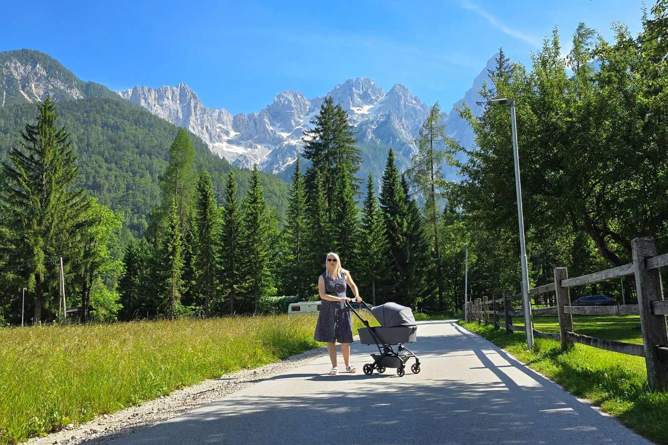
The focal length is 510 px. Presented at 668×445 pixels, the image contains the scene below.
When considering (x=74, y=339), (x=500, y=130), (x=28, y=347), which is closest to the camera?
(x=28, y=347)

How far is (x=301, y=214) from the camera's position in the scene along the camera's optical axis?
6160 cm

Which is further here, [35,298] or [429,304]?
[429,304]

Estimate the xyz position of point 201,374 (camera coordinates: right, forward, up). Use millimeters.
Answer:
(-2132, 8193, -2446)

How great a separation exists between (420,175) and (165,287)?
92.3 ft

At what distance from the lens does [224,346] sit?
10.3 m

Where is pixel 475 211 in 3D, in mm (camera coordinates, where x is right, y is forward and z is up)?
(5662, 20391, 455)

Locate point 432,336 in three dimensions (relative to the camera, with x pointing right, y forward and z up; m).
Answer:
(3.70, 19.15, -4.31)

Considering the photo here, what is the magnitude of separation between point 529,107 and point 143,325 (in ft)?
48.1

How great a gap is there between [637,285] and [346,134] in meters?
55.5

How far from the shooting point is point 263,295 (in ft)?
189

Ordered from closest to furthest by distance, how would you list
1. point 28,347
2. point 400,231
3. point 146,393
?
1. point 146,393
2. point 28,347
3. point 400,231

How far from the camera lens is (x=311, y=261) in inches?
2170

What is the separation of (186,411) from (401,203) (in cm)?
5238

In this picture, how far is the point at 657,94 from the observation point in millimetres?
14386

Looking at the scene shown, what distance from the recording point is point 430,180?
1934 inches

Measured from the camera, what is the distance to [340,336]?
8.25m

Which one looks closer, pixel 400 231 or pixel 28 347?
pixel 28 347

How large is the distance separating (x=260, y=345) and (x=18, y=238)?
36.4 m

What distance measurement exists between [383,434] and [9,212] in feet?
148

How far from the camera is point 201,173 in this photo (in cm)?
6532

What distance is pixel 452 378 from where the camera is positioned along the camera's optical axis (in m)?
7.52

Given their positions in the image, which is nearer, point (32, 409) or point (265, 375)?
point (32, 409)
